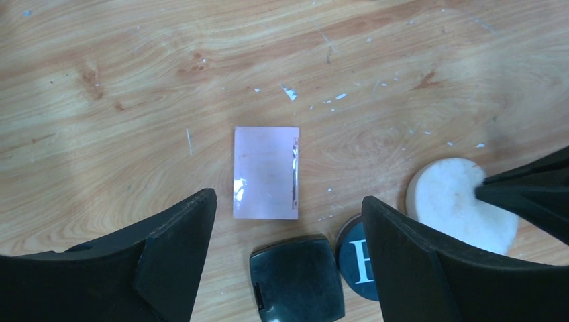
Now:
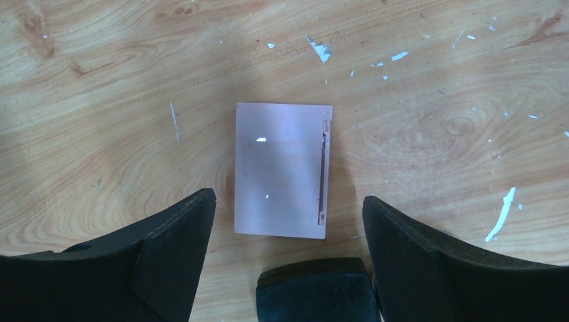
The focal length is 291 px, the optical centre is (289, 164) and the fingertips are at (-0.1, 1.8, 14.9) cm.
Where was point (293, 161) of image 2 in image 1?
[273, 165]
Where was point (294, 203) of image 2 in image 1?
[274, 195]
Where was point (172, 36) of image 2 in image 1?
[189, 84]
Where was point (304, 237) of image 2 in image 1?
[282, 218]
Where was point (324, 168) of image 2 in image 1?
[295, 170]
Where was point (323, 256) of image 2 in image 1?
[297, 235]
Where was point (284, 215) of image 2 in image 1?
[267, 204]
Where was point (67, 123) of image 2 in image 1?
[107, 144]
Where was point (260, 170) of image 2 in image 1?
[251, 173]
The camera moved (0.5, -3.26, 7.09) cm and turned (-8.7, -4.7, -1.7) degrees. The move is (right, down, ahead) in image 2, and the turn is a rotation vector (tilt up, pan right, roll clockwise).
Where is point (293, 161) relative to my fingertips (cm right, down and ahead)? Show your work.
Same point in image 1: (273, 165)
Lens distortion: small
Without the rotation = (273, 165) rotated by (8.7, 4.7, 1.7) degrees = (298, 120)
Parallax in y = 120 - 161 = -41 px
Pixels from centre = 120 - 164 = -44 px
Depth = (focal length * move down - pixels from centre * move ahead) / parallax = (291 * (-3.26) - (-44) * 7.09) / (-41) = (-948.66 - (-311.96)) / (-41) = -636.7 / (-41) = 15.5 cm
Right of the camera = (x - centre x) * depth / focal length = (293 - 289) * 15.5 / 291 = 0.2 cm
Down from the camera = (y - centre y) * depth / focal length = (161 - 164) * 15.5 / 291 = -0.2 cm
Offset = (right, down, depth) - fingertips = (0.2, -0.2, 15.5) - (-0.1, 1.8, 14.9) = (0.3, -2.0, 0.6) cm
Between the fingers? no
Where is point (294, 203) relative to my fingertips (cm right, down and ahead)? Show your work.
Same point in image 1: (274, 195)
Lens distortion: small
Without the rotation = (274, 195) rotated by (8.7, 4.7, 1.7) degrees = (298, 151)
Parallax in y = 151 - 203 = -52 px
Pixels from centre = 151 - 164 = -13 px
Depth = (focal length * move down - pixels from centre * move ahead) / parallax = (291 * (-3.26) - (-13) * 7.09) / (-52) = (-948.66 - (-92.17)) / (-52) = -856.49 / (-52) = 16.5 cm
Right of the camera = (x - centre x) * depth / focal length = (294 - 289) * 16.5 / 291 = 0.3 cm
Down from the camera = (y - centre y) * depth / focal length = (203 - 164) * 16.5 / 291 = 2.2 cm
Offset = (right, down, depth) - fingertips = (0.3, 2.2, 16.5) - (-0.1, 1.8, 14.9) = (0.4, 0.4, 1.6) cm
Between the fingers? maybe
